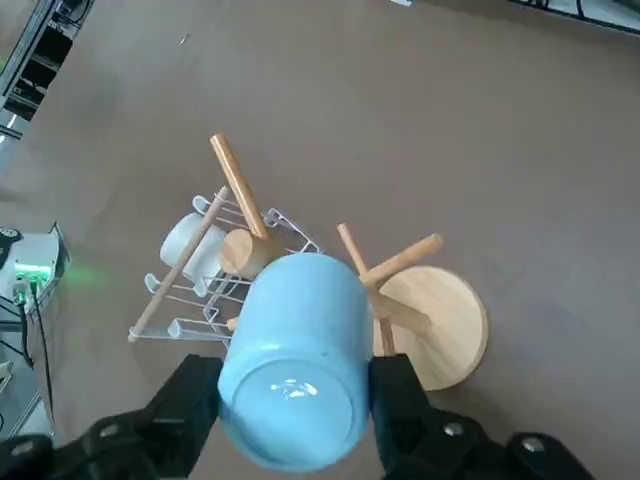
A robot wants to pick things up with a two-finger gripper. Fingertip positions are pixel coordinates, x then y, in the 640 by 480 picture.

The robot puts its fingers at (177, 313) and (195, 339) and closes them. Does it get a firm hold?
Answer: No

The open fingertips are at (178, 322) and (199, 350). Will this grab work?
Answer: Yes

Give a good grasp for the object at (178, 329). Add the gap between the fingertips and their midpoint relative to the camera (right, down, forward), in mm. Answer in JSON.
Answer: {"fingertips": [[185, 351], [186, 313]], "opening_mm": 52, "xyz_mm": [-188, 121, 530]}

